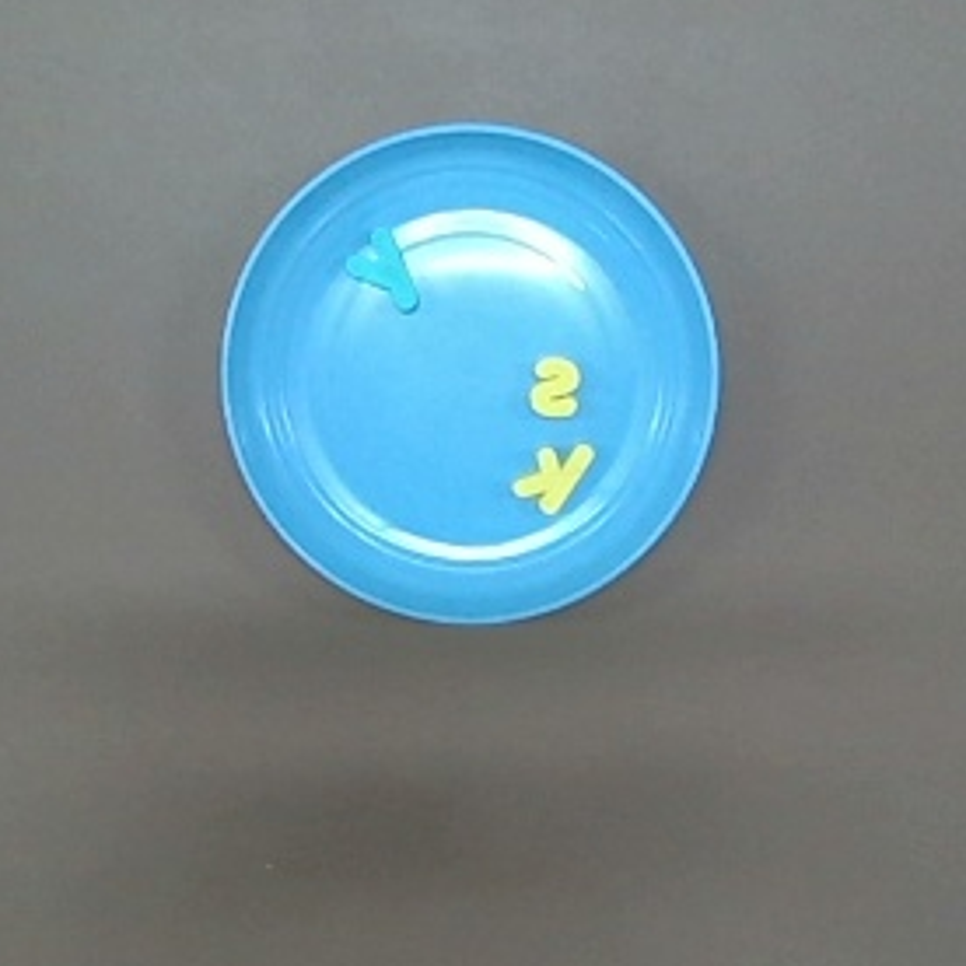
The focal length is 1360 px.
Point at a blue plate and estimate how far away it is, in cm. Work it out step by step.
Position in the image: (470, 330)
Edge pixels: (470, 127), (470, 621)
Size in pixels = 621 − 127 = 494 px
True size ≈ 19.6 cm
Depth = focal length × true size ÷ size in pixels = 1360 × 19.6 ÷ 494 = 54.0 cm
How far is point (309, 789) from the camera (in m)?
0.59
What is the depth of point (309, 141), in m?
0.54
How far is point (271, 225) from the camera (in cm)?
52.4
